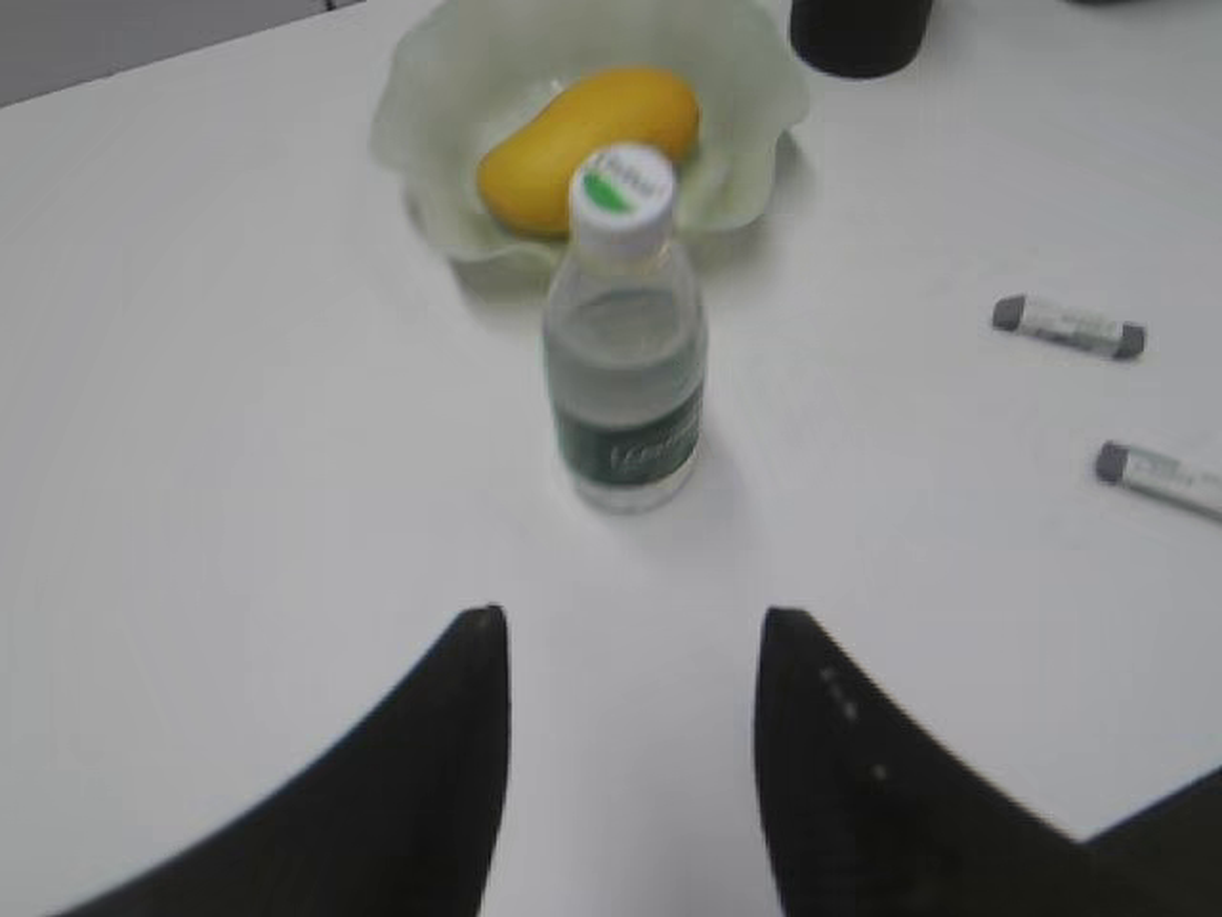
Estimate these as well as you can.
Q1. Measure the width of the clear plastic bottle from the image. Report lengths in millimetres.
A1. 56 mm

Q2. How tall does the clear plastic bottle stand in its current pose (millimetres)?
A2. 170 mm

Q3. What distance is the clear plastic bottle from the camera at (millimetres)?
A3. 306 mm

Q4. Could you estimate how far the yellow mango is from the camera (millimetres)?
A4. 449 mm

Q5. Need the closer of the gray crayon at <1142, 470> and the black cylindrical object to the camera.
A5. the gray crayon

